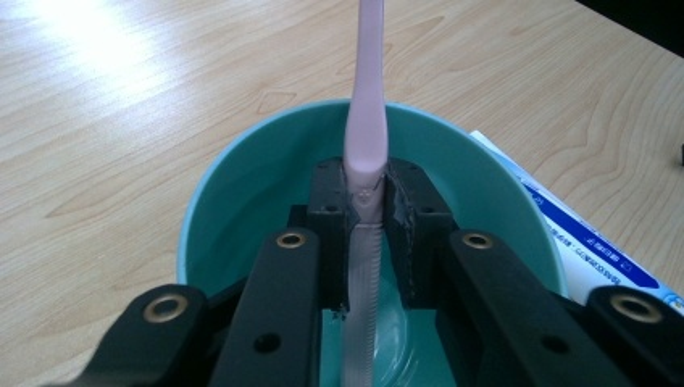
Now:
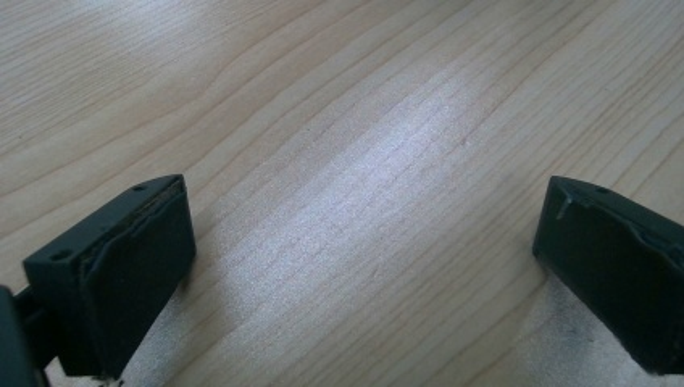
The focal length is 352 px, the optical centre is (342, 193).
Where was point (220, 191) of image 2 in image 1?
out of view
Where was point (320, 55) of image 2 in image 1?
out of view
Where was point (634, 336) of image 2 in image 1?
on the gripper
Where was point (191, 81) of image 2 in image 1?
out of view
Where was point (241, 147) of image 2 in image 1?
out of view
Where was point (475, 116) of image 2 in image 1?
out of view
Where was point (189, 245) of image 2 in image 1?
on the gripper
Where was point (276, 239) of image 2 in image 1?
out of view
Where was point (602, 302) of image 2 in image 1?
on the gripper
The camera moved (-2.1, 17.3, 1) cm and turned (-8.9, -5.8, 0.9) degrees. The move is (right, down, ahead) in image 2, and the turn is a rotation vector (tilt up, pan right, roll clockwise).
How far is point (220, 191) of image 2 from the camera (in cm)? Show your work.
In image 1: out of view, so can't triangulate
Depth by eye ≈ 10.4 cm
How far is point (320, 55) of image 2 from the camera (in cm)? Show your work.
In image 1: out of view, so can't triangulate
Depth by eye ≈ 12.4 cm
